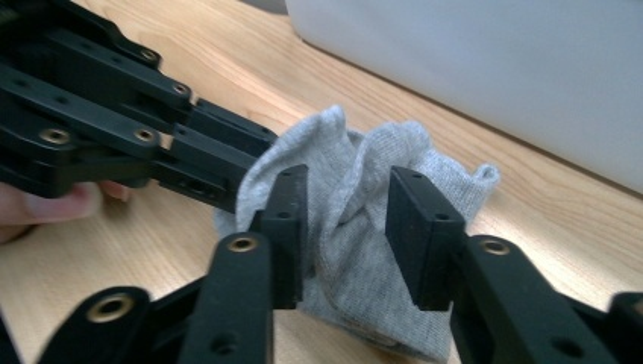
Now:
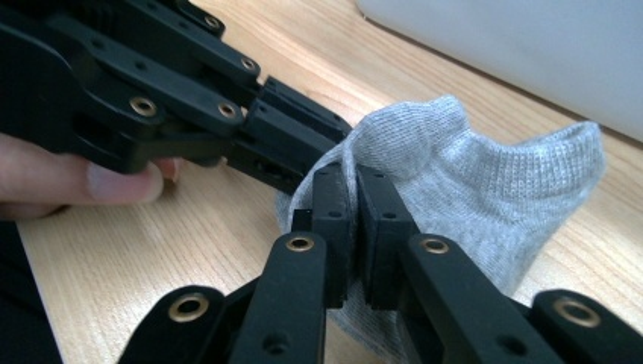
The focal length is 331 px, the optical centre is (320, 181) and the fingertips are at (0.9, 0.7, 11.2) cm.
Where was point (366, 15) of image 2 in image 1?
[302, 38]
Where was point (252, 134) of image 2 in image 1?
[173, 154]
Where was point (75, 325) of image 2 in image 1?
[38, 340]
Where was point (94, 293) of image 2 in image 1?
[55, 310]
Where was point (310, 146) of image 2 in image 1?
[228, 162]
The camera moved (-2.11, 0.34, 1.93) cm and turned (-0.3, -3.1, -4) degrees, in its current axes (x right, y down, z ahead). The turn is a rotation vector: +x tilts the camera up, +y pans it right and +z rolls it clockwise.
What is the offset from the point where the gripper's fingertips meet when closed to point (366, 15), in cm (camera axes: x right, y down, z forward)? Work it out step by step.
Same point in image 1: (302, 38)
Lens distortion: small
Corrected for the turn = (302, 38) rotated by (0.3, 3.1, 4) degrees = (330, 36)
Shift in x = 330 - 366 = -36 px
Pixels from centre = 330 - 320 = 10 px
Depth = (focal length * move right - pixels from centre * move ahead) / shift = (331 * (-2.11) - 10 * 1.93) / (-36) = (-698.41 - 19.3) / (-36) = -717.71 / (-36) = 19.9 cm
Right of the camera = (x - centre x) * depth / focal length = (366 - 320) * 19.9 / 331 = 2.8 cm
Down from the camera = (y - centre y) * depth / focal length = (15 - 181) * 19.9 / 331 = -10.0 cm
Offset = (right, down, depth) - fingertips = (2.8, -10.0, 19.9) - (0.9, 0.7, 11.2) = (1.9, -10.7, 8.7) cm
Between the fingers? no
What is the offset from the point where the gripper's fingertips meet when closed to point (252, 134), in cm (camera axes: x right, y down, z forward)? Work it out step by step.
Same point in image 1: (173, 154)
Lens distortion: small
Corrected for the turn = (173, 154) rotated by (0.3, 3.1, 4) degrees = (196, 144)
Shift in x = 196 - 252 = -56 px
Pixels from centre = 196 - 320 = -124 px
Depth = (focal length * move right - pixels from centre * move ahead) / shift = (331 * (-2.11) - (-124) * 1.93) / (-56) = (-698.41 - (-239.32)) / (-56) = -459.09 / (-56) = 8.2 cm
Right of the camera = (x - centre x) * depth / focal length = (252 - 320) * 8.2 / 331 = -1.7 cm
Down from the camera = (y - centre y) * depth / focal length = (134 - 181) * 8.2 / 331 = -1.2 cm
Offset = (right, down, depth) - fingertips = (-1.7, -1.2, 8.2) - (0.9, 0.7, 11.2) = (-2.6, -1.9, -3.0) cm
Between the fingers? no
